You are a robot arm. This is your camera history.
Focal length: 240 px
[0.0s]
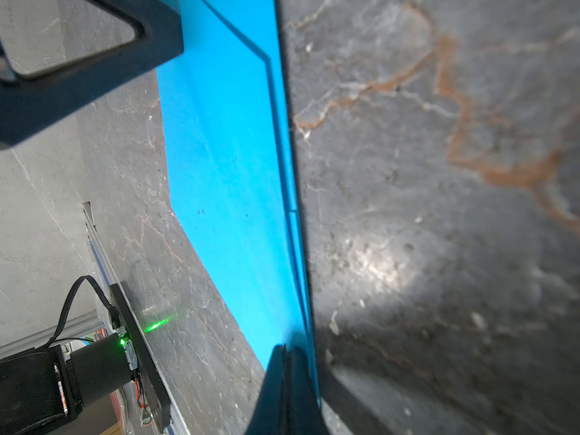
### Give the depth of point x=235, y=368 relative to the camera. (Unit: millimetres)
138 mm.

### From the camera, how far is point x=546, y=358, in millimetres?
45 mm.

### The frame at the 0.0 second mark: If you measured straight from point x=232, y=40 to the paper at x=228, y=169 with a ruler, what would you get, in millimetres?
43 mm.

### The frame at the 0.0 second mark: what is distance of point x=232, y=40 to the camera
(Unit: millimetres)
85 mm.

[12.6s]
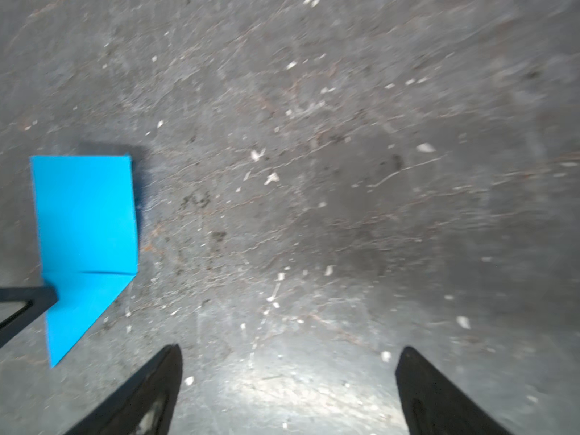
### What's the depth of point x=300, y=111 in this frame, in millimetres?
196 mm.

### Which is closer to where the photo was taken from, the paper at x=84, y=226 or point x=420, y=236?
Point x=420, y=236.

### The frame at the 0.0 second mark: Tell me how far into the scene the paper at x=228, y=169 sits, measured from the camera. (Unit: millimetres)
103 mm.

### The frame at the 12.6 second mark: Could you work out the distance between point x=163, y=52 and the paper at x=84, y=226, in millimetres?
179 mm.

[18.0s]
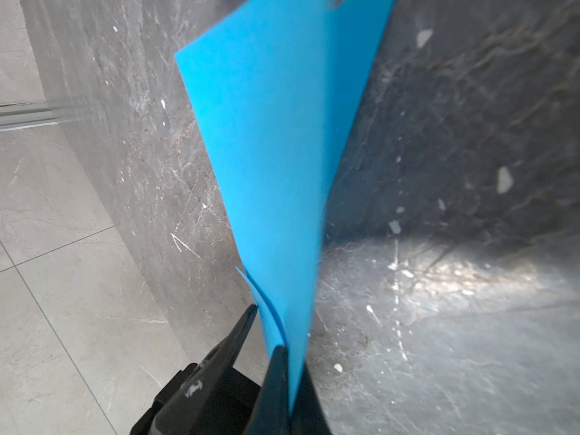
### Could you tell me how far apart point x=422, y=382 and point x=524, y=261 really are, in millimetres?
79 mm.

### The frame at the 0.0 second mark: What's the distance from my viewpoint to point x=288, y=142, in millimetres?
77 mm.

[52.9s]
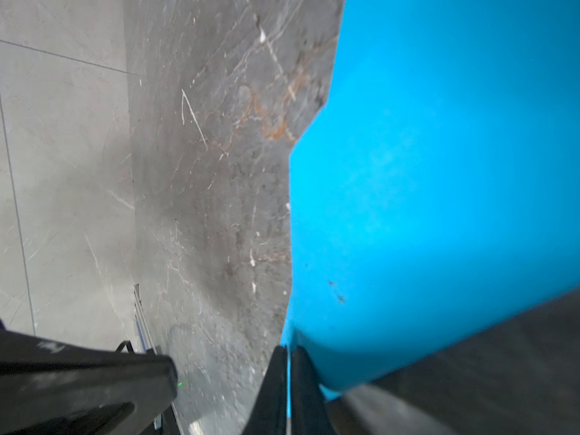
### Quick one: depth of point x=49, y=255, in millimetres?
483 mm.

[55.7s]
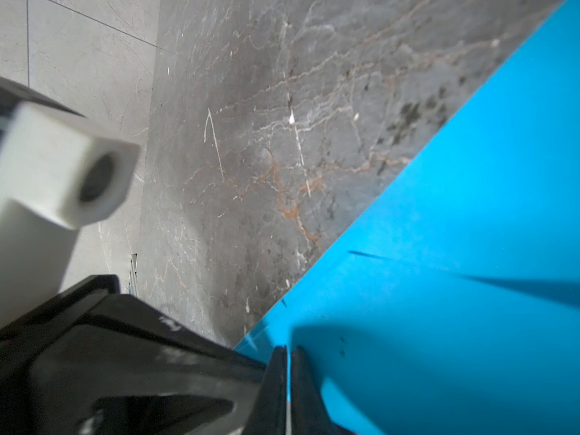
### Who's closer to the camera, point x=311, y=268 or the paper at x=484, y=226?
The paper at x=484, y=226.

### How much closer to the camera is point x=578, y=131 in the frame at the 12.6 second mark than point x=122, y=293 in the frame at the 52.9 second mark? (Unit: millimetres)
432 mm.

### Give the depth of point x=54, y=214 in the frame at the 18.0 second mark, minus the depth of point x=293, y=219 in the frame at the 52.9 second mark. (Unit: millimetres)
459 mm.

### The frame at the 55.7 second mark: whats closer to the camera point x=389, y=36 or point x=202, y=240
Point x=389, y=36.

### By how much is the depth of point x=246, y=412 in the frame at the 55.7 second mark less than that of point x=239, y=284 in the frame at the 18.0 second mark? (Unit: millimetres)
120 mm.

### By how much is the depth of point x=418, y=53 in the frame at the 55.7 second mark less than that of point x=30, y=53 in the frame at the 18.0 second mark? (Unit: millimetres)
371 mm.

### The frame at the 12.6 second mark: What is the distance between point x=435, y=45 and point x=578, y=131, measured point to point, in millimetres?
97 mm.

